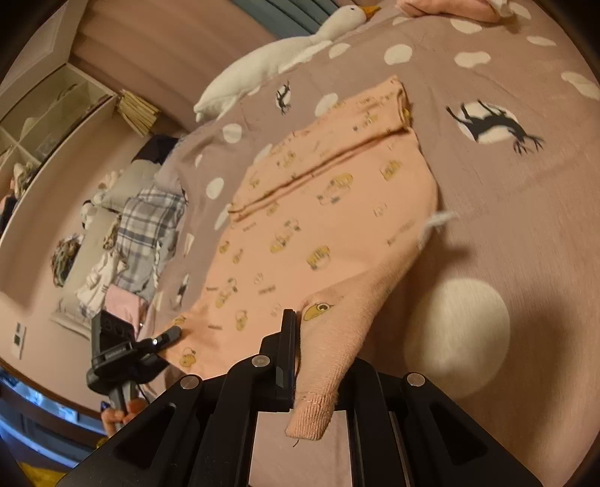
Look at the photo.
nearest to cam (point (x=324, y=136)|point (x=449, y=368)): point (x=449, y=368)
viewer distance to point (x=431, y=344): 112 mm
point (x=295, y=265) depth: 230 mm
distance from camera to point (x=119, y=384): 206 mm
point (x=431, y=359) distance from viewpoint: 107 mm
distance point (x=119, y=384) to point (x=449, y=368): 360 mm
Euclidean point (x=295, y=265)–point (x=431, y=344): 149 mm
viewer distance to point (x=269, y=150): 523 mm
